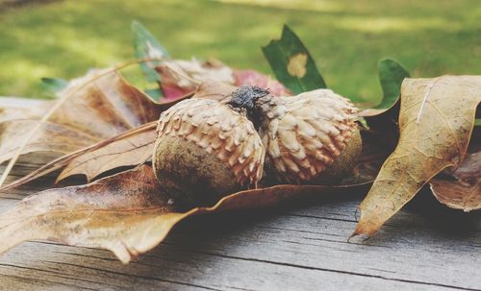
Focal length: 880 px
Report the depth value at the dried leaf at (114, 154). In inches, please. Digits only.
7.2
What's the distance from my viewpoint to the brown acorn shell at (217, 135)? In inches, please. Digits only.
6.3
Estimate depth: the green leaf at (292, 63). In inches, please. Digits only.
8.0
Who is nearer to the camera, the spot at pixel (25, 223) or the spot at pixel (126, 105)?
spot at pixel (25, 223)
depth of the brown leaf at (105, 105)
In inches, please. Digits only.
8.0
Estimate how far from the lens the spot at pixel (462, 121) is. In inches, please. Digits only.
6.4
